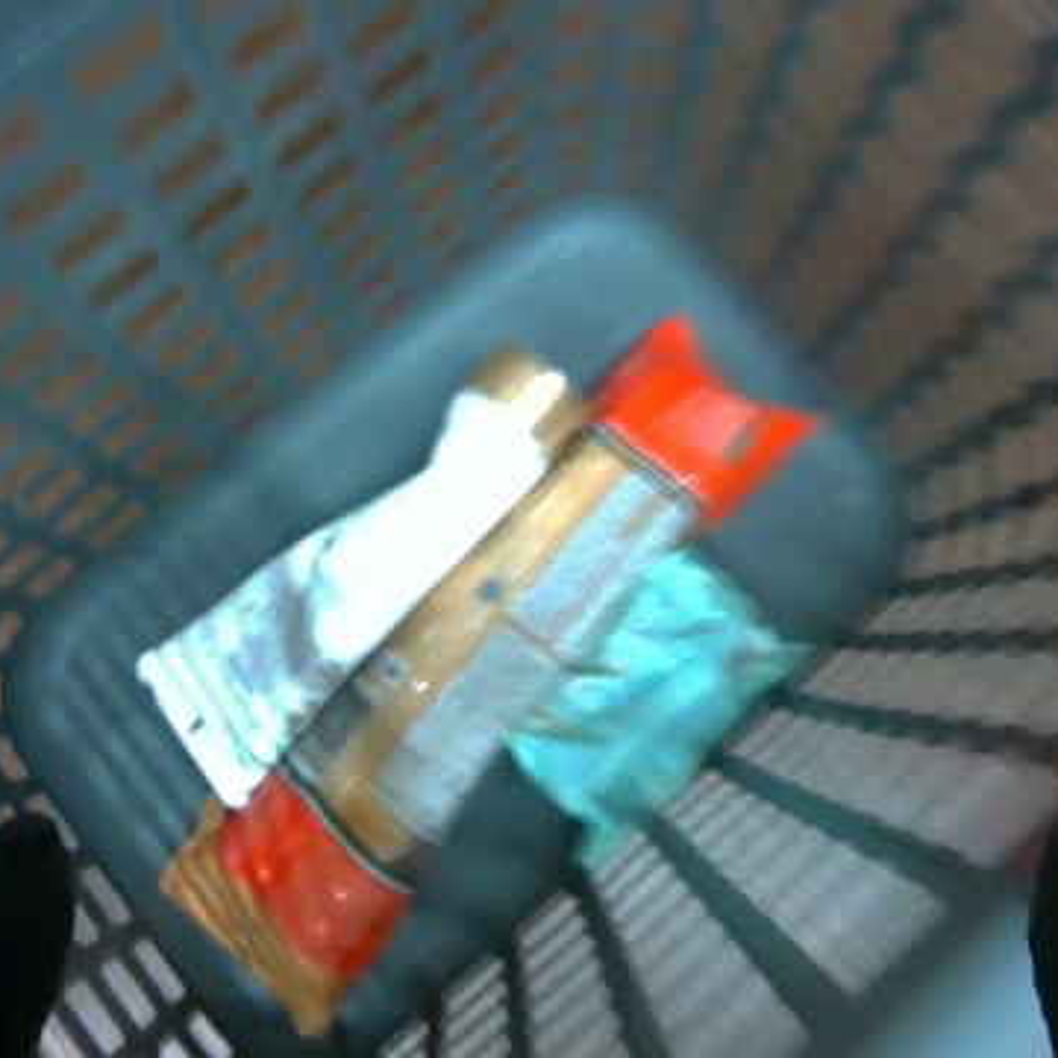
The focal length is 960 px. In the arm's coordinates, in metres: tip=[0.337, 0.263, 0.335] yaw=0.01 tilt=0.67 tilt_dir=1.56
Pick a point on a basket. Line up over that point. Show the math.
Basket: pixel (60, 263)
Going straight down, the gripper lands at: (522, 771)
Error right in the image ~ -0.132 m
Error up in the image ~ 0.141 m
Image right, in the arm's axes = (cos(yaw), sin(yaw)) = (cos(0.01), sin(0.01)) = (1.000, 0.010)
Image up, in the arm's axes = (-sin(yaw), cos(yaw)) = (-0.010, 1.000)
Move = error right * image right + error up * image up = -0.132 * (1.000, 0.010) + 0.141 * (-0.010, 1.000) = (-0.133, 0.140) m
New position = tip + move = (0.337, 0.263) + (-0.133, 0.140) = (0.204, 0.403) m
Distance to move = sqrt((-0.133)**2 + 0.140**2) = 0.193 m
Lined up to begin with (within 0.02 m)? 0.193 >= 0.02, so no
